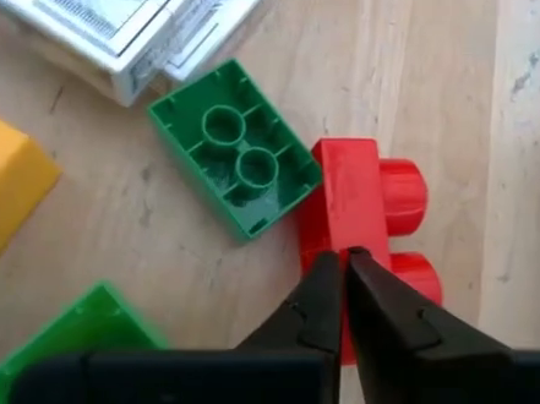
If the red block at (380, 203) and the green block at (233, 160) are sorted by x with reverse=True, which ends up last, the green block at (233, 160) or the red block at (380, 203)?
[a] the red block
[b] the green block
b
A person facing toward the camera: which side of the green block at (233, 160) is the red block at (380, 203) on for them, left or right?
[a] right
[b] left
b
